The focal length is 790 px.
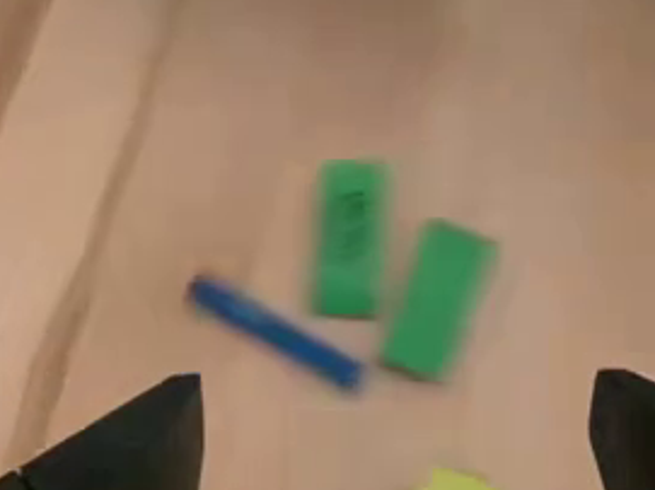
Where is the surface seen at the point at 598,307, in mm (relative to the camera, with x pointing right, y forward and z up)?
(78, 227, -18)

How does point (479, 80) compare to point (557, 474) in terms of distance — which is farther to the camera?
point (479, 80)

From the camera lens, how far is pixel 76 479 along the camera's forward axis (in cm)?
7.1

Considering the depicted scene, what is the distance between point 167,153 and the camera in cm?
25.1

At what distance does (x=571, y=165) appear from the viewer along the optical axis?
24.7 centimetres

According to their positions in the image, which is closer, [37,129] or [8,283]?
[8,283]

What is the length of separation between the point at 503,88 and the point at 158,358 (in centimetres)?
14.1

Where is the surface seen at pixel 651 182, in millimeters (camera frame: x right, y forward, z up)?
(101, 245, 19)

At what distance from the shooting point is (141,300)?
229 millimetres

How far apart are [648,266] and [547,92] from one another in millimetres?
67

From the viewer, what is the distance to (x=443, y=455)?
0.686 ft

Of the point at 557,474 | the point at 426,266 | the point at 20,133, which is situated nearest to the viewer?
the point at 557,474

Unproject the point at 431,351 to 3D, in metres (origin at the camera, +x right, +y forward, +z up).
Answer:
(0.029, 0.217, -0.030)

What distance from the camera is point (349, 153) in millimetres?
250

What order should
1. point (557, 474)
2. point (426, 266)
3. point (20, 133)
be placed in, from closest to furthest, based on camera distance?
1. point (557, 474)
2. point (426, 266)
3. point (20, 133)

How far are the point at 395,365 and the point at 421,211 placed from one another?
0.051 m

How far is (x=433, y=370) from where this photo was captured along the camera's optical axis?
0.215 m

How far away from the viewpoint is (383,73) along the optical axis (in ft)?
0.864

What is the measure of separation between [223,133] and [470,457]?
126 millimetres

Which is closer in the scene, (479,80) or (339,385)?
(339,385)

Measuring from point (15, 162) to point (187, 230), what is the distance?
0.062 meters

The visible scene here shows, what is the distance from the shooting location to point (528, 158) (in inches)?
9.80

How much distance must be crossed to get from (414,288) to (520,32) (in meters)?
0.105
